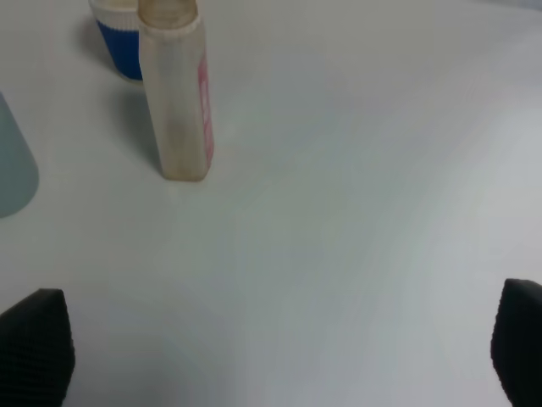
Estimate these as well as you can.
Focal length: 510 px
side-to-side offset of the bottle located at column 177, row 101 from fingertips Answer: About 68 millimetres to the left.
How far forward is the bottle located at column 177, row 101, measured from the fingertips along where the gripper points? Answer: I'd say 262 millimetres.
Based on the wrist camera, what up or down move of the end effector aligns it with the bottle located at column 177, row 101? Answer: Moving 5 millimetres up aligns it.
